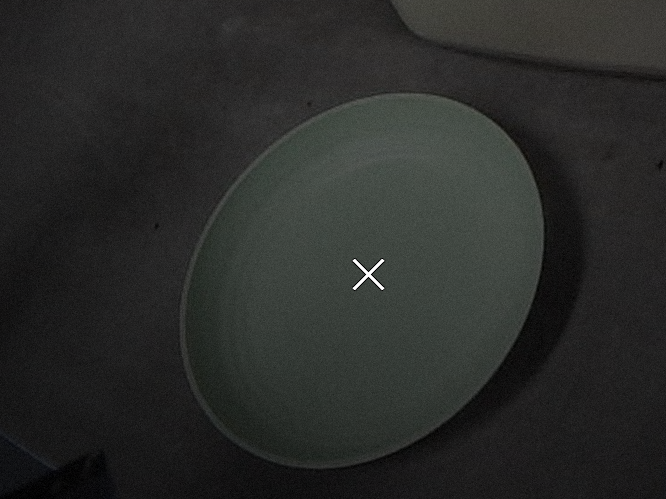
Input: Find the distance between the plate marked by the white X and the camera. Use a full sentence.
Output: The plate marked by the white X sits 410 millimeters from the camera.
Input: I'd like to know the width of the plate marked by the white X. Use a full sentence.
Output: The width of the plate marked by the white X is 196 millimeters.
